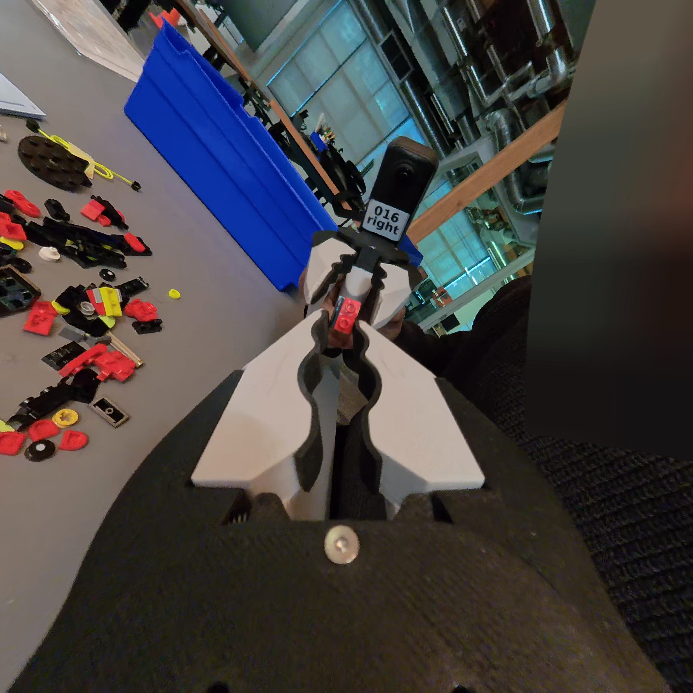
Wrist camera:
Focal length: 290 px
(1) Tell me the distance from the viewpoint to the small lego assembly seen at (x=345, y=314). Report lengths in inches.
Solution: 5.5 inches
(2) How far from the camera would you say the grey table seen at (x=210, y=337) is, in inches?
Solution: 9.3 inches
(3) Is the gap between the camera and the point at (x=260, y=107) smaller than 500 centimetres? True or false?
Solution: true
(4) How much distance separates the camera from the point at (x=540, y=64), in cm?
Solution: 282.3 centimetres
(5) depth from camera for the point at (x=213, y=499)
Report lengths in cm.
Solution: 6.1 centimetres
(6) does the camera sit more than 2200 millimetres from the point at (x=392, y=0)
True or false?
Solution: true
